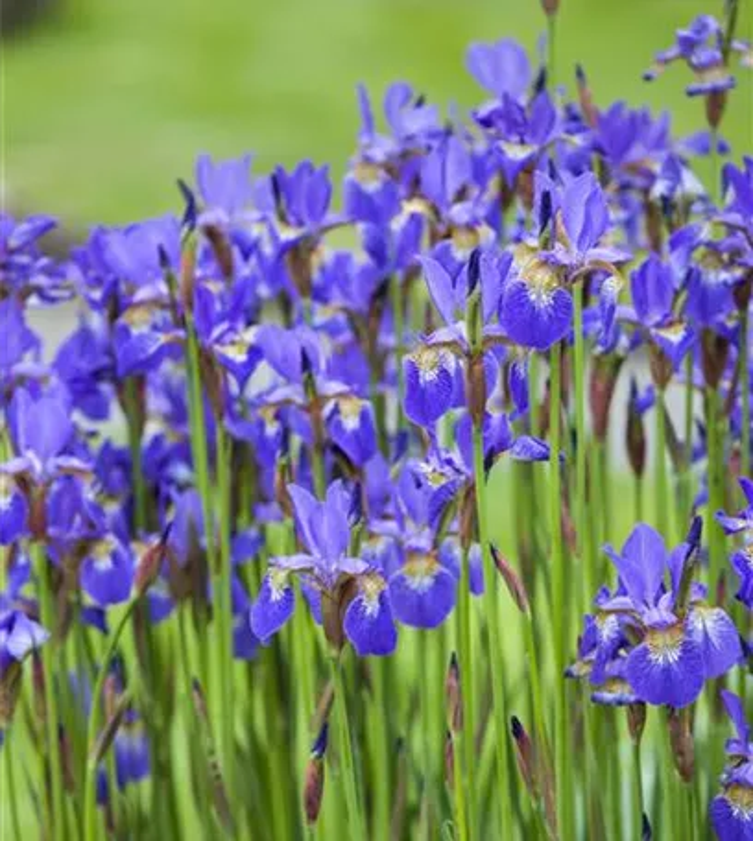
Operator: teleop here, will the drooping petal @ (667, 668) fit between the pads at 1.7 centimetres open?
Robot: Nope
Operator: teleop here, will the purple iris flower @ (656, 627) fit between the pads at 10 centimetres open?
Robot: Yep
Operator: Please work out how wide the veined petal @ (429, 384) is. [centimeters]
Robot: Approx. 2 centimetres
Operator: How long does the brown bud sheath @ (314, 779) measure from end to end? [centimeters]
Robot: Approx. 5 centimetres
